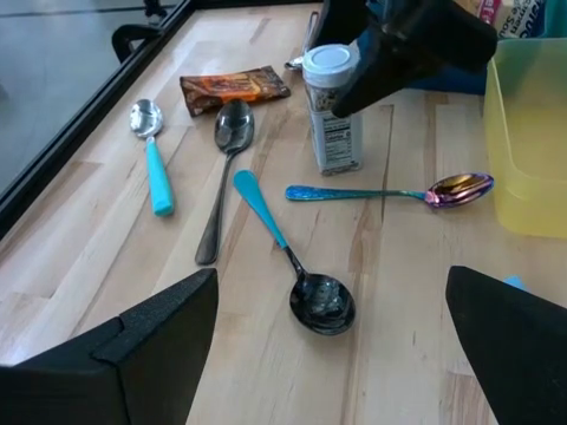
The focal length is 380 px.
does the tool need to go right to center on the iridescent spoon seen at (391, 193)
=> Yes.
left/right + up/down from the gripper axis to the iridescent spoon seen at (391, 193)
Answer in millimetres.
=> Right 71 mm / down 41 mm.
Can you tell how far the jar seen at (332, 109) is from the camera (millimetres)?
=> 288 mm.
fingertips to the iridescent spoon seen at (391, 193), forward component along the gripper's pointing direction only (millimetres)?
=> 228 mm.
